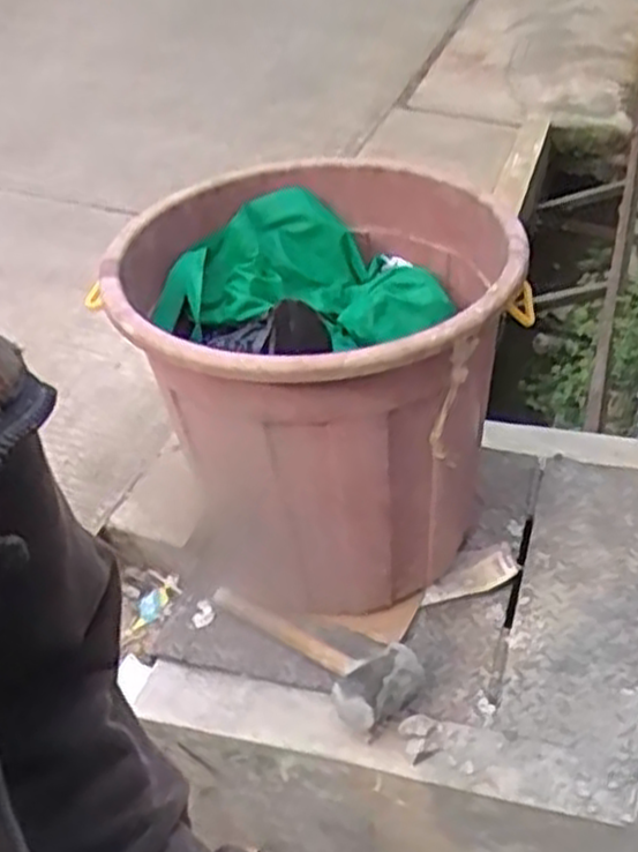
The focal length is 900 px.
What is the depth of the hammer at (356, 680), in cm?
115.9
